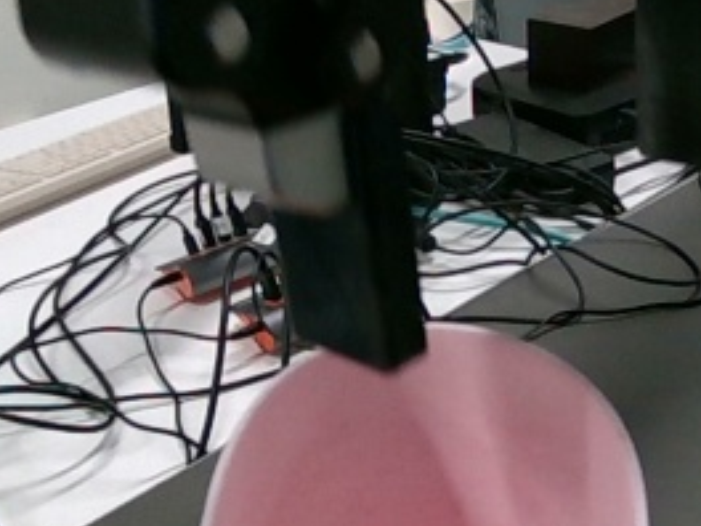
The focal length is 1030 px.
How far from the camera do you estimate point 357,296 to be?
0.147 meters

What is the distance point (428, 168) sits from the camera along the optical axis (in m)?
0.924

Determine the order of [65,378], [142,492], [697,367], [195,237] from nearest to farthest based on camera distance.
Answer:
[142,492] → [697,367] → [65,378] → [195,237]

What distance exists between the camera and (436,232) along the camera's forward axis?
916 millimetres

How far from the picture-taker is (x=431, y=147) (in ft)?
3.069

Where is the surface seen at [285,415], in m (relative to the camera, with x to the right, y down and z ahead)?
(-0.009, 0.023, 0.156)

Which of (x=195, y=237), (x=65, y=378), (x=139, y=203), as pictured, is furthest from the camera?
(x=139, y=203)

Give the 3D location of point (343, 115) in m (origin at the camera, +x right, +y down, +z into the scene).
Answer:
(0.000, -0.019, 0.137)

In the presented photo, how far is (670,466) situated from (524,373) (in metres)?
0.498

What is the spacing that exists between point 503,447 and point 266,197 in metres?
0.058

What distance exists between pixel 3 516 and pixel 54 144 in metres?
0.598

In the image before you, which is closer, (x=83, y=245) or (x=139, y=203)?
(x=83, y=245)

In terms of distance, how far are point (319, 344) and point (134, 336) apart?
68.7 centimetres

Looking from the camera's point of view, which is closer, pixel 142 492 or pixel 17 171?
pixel 142 492

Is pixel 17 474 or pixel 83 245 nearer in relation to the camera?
pixel 17 474

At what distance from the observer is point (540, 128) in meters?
1.071

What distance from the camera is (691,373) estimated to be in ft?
2.289

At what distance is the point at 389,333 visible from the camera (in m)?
0.147

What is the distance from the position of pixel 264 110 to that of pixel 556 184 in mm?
834

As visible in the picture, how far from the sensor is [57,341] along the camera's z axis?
82.7 centimetres

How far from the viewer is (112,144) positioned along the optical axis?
3.766 feet

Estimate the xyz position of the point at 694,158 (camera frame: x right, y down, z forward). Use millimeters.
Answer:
(81, -25, 235)

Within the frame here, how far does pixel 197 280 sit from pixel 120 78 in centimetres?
73.4
